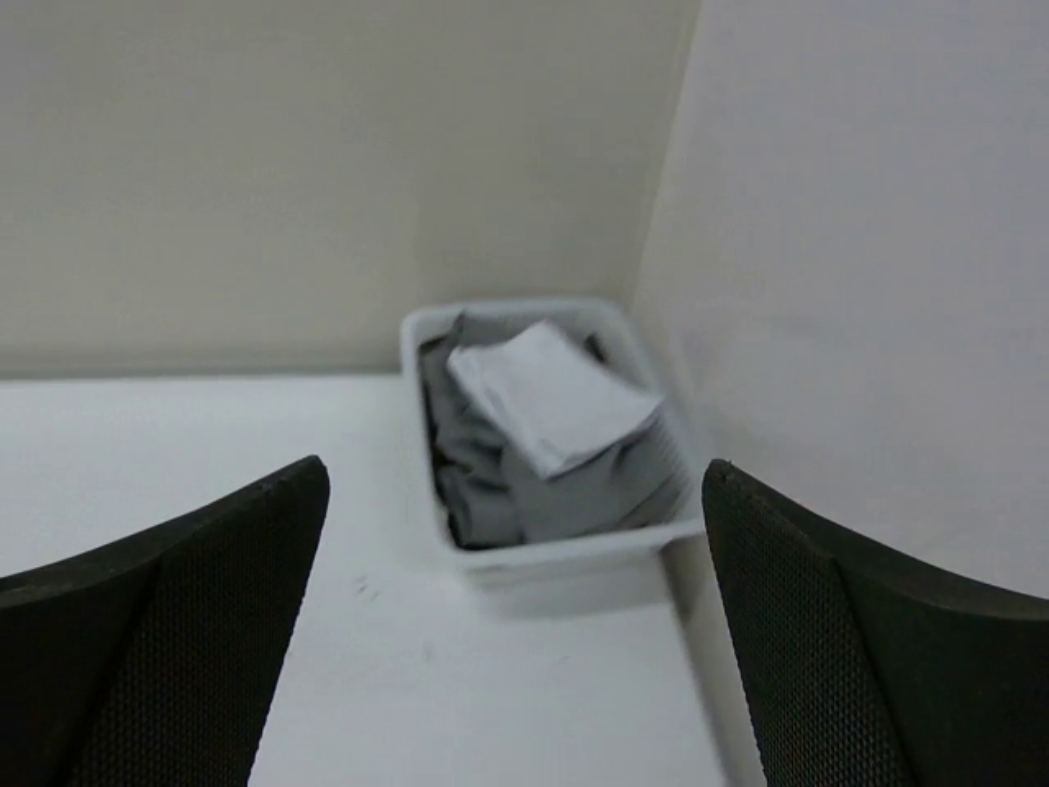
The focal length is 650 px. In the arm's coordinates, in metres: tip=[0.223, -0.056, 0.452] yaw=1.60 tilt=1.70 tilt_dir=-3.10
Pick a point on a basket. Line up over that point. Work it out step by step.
Basket: at (558, 558)
Going straight down, the gripper lands: below the image
Offset right in the image ≈ 0.051 m
Offset up in the image ≈ 0.202 m
Image right, in the arm's axes = (cos(yaw), sin(yaw)) = (cos(1.60), sin(1.60)) = (-0.029, 1.000)
Image up, in the arm's axes = (-sin(yaw), cos(yaw)) = (-1.000, -0.029)
Move = offset right × image right + offset up × image up = 0.051 × (-0.029, 1.000) + 0.202 × (-1.000, -0.029) = (-0.203, 0.045) m
New position = tip + move = (0.223, -0.056) + (-0.203, 0.045) = (0.020, -0.011) m
Length of the move = √((-0.203)² + 0.045²) = 0.208 m
Lined up before moving (within 0.02 m)? 0.208 ≥ 0.02, so no
